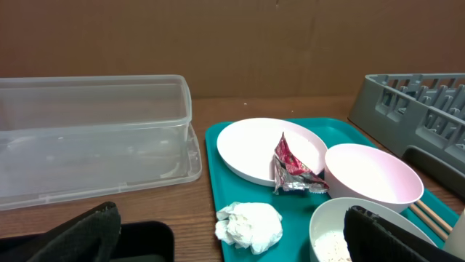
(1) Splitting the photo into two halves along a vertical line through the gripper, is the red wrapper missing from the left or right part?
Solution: left
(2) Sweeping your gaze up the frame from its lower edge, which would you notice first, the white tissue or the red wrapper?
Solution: the white tissue
